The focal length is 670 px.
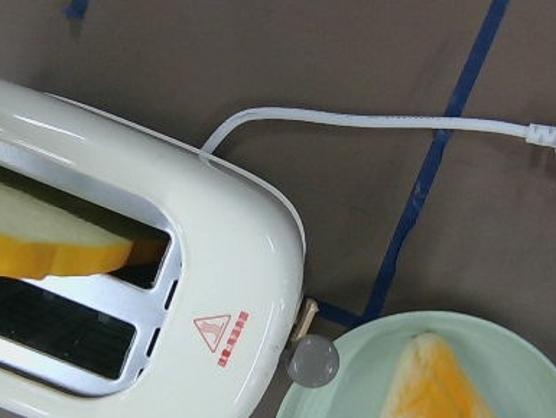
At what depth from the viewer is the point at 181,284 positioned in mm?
272

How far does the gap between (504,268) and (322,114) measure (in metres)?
0.150

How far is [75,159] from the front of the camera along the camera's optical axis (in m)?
0.271

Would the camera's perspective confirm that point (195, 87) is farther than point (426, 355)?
Yes

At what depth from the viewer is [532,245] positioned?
1.393 ft

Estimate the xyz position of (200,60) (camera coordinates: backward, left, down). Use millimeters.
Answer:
(-427, 49, -92)

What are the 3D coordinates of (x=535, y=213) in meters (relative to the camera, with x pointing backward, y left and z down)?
(-0.424, -0.160, 0.003)

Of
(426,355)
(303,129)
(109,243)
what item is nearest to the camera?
(109,243)

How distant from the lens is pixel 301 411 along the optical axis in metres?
0.421

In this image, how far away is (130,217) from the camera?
275 millimetres

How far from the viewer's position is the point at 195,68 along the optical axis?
16.81 inches

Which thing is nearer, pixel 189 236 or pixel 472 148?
pixel 189 236

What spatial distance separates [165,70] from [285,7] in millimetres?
83

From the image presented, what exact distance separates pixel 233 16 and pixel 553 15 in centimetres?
19.5

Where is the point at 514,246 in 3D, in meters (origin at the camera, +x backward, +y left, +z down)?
(-0.425, -0.149, 0.024)

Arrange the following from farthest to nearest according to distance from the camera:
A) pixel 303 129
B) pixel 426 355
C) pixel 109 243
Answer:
pixel 303 129 → pixel 426 355 → pixel 109 243

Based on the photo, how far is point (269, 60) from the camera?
0.426m

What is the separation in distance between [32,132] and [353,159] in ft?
0.699

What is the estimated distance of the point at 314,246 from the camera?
0.428 metres

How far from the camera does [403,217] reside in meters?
0.426

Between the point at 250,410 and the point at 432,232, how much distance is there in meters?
0.194

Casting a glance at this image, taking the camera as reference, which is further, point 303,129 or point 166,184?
point 303,129

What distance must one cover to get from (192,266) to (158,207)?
0.091ft
